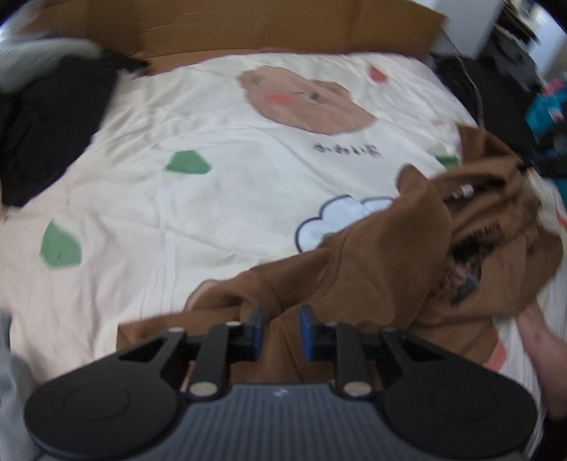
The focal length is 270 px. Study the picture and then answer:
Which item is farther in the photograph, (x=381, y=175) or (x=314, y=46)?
(x=314, y=46)

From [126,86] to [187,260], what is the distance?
346mm

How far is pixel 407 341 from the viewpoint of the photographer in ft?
0.270

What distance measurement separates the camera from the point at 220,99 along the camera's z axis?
353 millimetres

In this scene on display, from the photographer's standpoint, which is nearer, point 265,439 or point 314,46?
point 265,439

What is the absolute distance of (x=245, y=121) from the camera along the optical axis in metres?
0.335

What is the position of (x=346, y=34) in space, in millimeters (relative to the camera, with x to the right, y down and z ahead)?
(158, -519, 459)

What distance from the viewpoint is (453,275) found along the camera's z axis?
0.237 metres

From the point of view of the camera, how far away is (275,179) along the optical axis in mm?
294

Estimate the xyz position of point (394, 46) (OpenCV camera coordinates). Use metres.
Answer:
(0.289, -0.517, 0.467)

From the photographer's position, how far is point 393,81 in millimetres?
457

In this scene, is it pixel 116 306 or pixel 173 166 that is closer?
pixel 116 306

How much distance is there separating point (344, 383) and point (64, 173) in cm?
39.4

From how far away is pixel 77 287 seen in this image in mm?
211

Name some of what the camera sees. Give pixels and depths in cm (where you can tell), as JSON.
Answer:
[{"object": "cream bedsheet", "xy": [220, 170], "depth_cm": 29.3}, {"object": "crumpled brown garment", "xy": [407, 255]}]

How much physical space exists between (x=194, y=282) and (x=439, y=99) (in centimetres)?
62.2

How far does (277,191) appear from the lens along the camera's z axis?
289 mm

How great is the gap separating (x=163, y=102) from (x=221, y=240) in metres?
0.263
